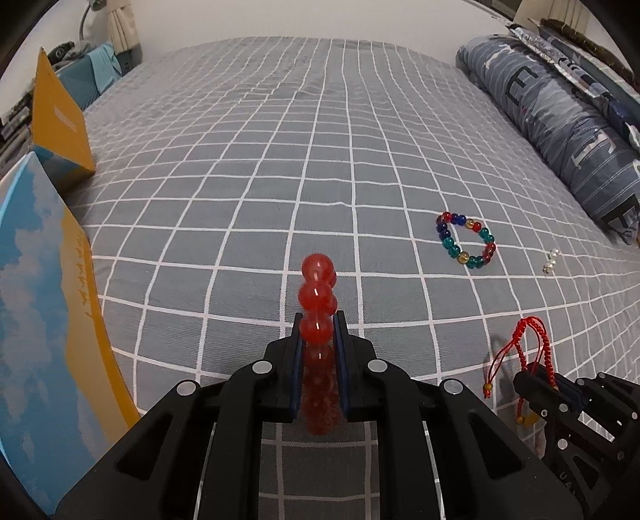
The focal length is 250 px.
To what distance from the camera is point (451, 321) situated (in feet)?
0.504

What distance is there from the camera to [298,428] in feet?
0.374

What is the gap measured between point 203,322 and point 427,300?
0.503 feet

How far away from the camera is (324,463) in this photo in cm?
10.3

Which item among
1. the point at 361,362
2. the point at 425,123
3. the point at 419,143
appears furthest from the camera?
the point at 425,123

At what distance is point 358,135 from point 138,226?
0.943 ft

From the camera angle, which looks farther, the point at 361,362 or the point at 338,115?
the point at 338,115

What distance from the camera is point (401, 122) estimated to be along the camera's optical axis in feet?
1.182

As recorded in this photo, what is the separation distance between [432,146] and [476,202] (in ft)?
0.428

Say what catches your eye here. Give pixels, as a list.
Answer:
- red bead bracelet (318, 296)
- blue-and-yellow box (44, 300)
- striped grey pillow (560, 120)

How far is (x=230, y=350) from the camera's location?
0.134 meters

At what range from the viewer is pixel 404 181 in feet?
0.800

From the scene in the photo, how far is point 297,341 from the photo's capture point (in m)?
0.091

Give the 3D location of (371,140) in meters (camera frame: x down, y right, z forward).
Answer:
(-0.165, 0.072, 0.297)

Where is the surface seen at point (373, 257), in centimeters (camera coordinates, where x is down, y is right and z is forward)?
(-0.4, 4.1, 18.0)

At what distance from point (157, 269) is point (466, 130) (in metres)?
0.569

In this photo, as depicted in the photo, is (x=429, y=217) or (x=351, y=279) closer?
(x=351, y=279)

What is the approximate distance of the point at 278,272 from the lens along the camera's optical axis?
166 mm
